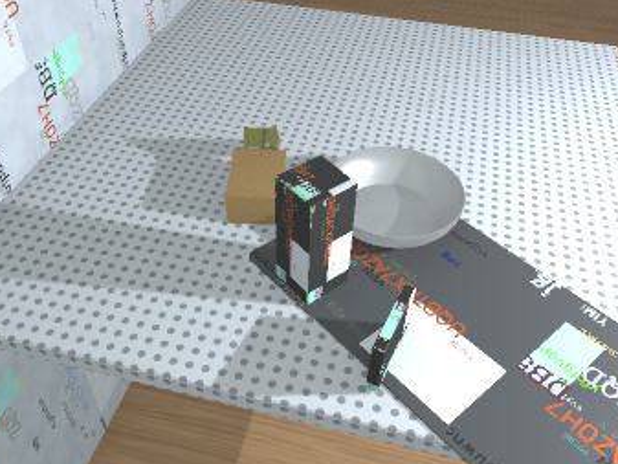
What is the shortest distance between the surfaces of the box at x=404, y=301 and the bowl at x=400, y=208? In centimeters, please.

9.1 cm

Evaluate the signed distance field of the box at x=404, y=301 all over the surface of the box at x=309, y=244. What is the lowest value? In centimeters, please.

8.1 cm

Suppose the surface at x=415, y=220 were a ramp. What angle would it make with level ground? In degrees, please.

0 deg

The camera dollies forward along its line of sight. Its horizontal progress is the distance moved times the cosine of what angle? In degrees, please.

44 deg

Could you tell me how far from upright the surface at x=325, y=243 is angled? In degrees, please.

0 deg

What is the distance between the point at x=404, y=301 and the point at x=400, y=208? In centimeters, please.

22.7 cm

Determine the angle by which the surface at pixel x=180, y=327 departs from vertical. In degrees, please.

90 deg

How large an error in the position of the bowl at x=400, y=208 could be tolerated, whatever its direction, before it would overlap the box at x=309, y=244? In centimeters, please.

3.1 cm

